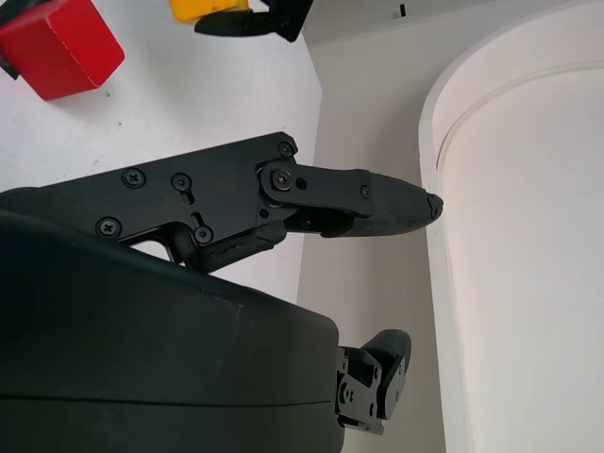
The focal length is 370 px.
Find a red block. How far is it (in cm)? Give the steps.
Position in the image: (59, 44)
Opposite edges: (21, 75), (104, 22)
Size in pixels = sqrt((104 - 21)**2 + (75 - 22)**2) = 98 px
Physical size ~ 6.8 cm
Distance = focal length * physical size / size in pixels = 370 * 6.8 / 98 = 25.7 cm
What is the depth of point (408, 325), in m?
0.593
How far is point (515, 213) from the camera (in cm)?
61.7
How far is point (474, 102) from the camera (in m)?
0.783
